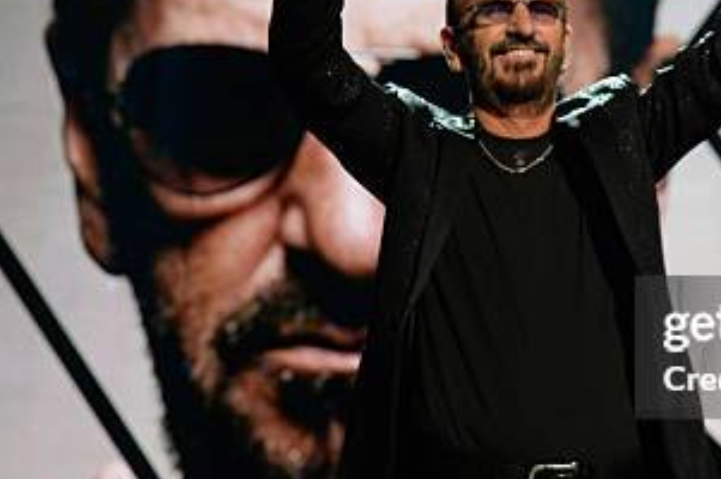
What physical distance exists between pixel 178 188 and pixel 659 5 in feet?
8.47

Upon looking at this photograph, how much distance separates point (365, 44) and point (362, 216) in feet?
2.82

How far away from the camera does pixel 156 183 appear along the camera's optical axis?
29.8ft

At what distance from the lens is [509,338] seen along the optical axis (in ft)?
7.86

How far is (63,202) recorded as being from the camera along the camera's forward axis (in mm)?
9028

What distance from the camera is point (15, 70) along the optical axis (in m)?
9.07

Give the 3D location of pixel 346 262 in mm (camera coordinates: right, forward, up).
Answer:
(-70, 9157, -113)

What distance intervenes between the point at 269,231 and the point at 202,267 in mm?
374

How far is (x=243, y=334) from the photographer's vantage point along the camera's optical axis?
29.8 feet

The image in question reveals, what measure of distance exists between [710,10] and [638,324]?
23.1ft

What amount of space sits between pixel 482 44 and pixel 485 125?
12cm

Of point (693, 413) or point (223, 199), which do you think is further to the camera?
point (223, 199)

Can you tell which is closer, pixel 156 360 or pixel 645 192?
pixel 645 192

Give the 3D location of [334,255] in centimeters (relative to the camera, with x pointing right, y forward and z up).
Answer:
(-13, 915, -8)

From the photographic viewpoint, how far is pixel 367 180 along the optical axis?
8.61ft

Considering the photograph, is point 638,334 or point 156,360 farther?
point 156,360

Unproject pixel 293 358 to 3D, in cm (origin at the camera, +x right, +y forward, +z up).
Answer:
(-33, 907, -58)

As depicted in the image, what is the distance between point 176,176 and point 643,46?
2.42 m

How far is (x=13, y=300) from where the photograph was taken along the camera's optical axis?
9.00 meters

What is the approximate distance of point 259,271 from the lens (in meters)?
9.12

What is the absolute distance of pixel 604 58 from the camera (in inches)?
361
